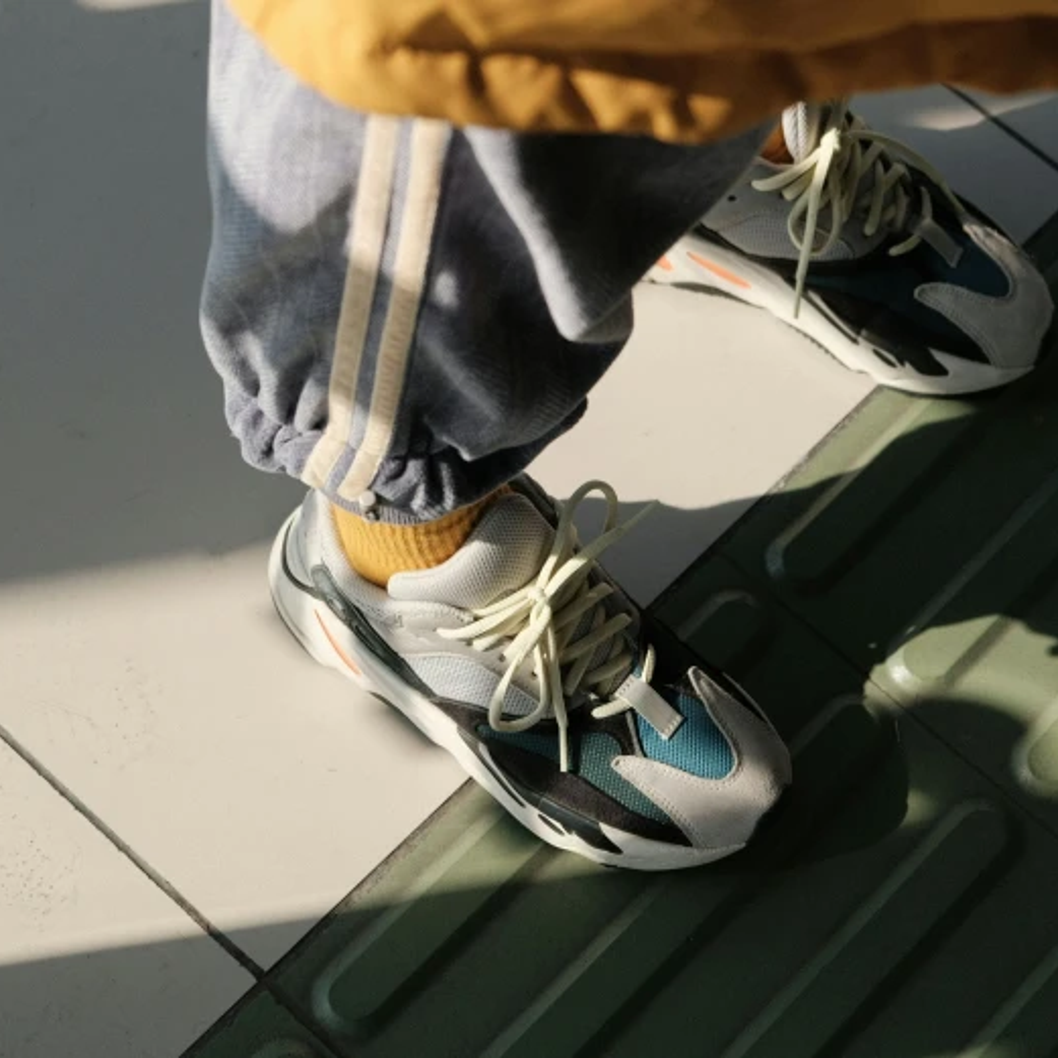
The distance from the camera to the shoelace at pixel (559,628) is 3.6 ft.
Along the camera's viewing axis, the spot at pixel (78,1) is 4.5 ft out.
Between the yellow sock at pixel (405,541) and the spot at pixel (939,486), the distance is 1.1 ft.
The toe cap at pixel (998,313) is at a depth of 4.1 ft.
